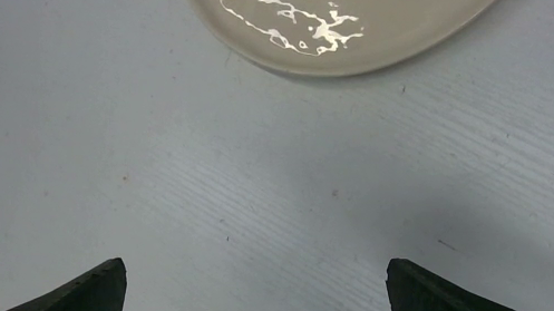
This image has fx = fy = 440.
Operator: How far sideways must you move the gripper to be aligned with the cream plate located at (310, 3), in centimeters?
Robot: Right by 3.1 cm
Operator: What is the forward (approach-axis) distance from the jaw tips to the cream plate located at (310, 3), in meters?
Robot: About 0.158 m
